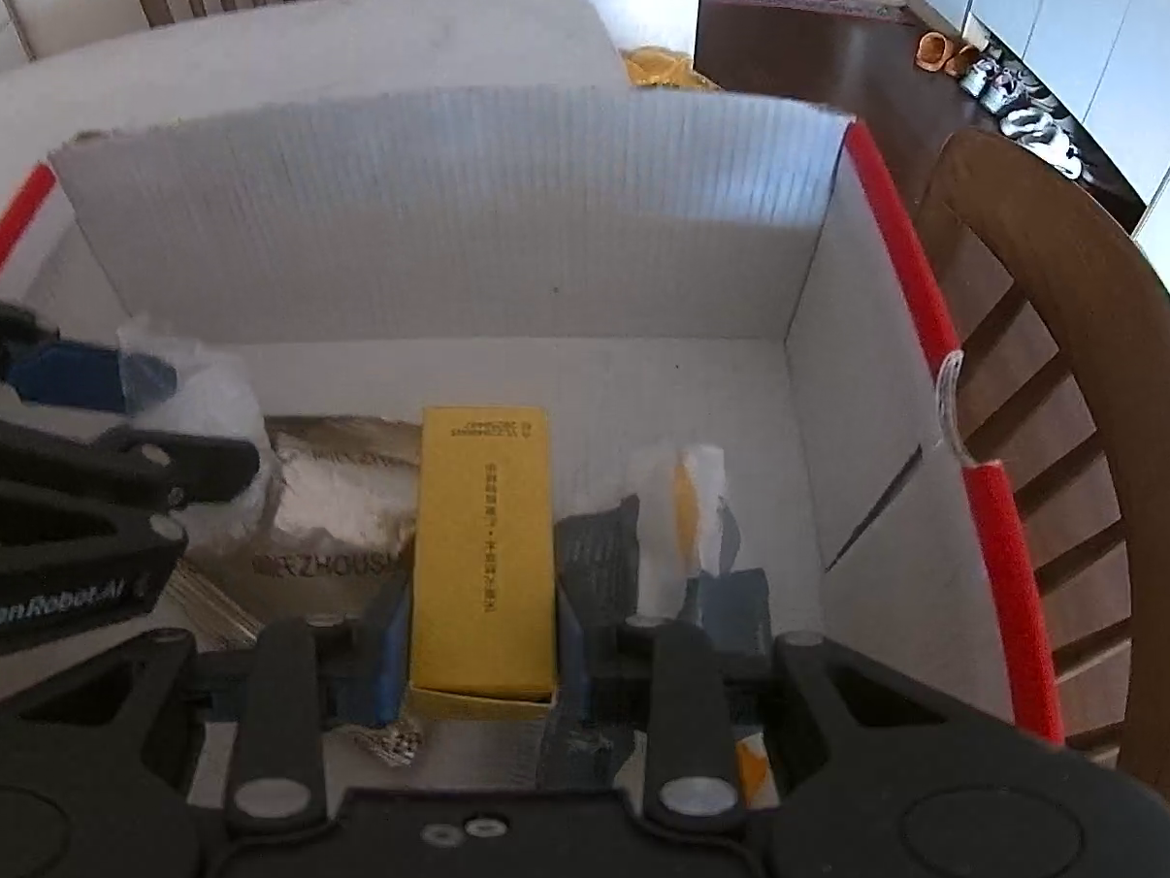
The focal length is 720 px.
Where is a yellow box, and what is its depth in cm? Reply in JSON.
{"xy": [484, 659], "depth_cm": 12.8}
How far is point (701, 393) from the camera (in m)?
0.263
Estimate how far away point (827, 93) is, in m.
1.721
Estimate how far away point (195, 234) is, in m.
0.246
